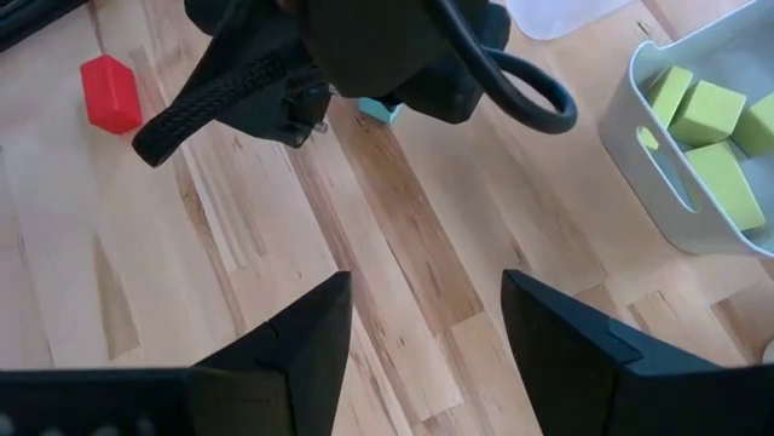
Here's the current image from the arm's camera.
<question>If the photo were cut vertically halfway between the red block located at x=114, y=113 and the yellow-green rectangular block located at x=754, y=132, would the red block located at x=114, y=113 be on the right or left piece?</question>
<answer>left</answer>
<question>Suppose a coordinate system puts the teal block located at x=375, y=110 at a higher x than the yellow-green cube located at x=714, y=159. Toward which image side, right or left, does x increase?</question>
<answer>left</answer>
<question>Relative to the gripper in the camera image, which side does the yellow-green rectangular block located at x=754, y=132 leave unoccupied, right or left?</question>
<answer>left</answer>
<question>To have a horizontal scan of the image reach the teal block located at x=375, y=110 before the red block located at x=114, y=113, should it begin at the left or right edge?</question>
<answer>right</answer>
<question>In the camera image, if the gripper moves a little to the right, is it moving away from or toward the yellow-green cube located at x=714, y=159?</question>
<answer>toward</answer>
